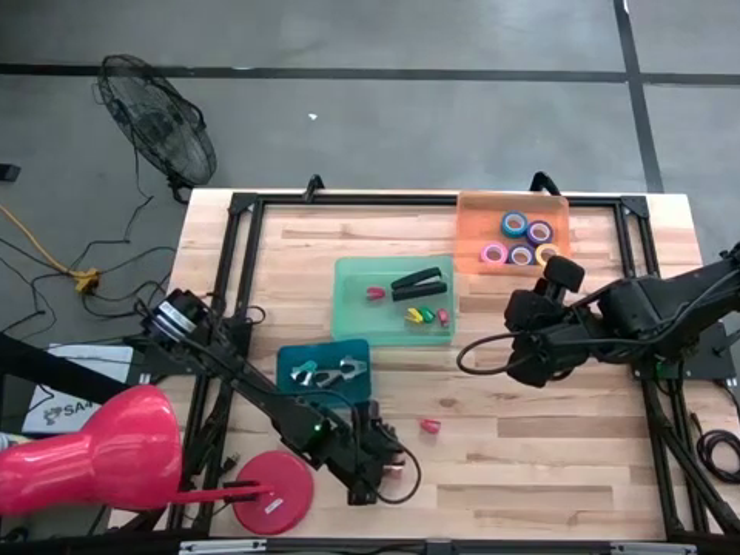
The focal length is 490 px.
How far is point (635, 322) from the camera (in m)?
0.546
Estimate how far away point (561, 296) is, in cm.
71.2
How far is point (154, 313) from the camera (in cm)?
65.9
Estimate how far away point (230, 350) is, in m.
0.657
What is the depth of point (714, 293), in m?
0.580
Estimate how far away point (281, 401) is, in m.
0.716
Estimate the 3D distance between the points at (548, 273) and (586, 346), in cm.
15.2
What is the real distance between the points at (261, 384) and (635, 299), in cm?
50.6
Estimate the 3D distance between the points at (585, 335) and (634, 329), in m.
0.056
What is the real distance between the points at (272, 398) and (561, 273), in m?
0.452
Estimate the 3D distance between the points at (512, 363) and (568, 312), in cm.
11.1
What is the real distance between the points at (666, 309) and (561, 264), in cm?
17.5
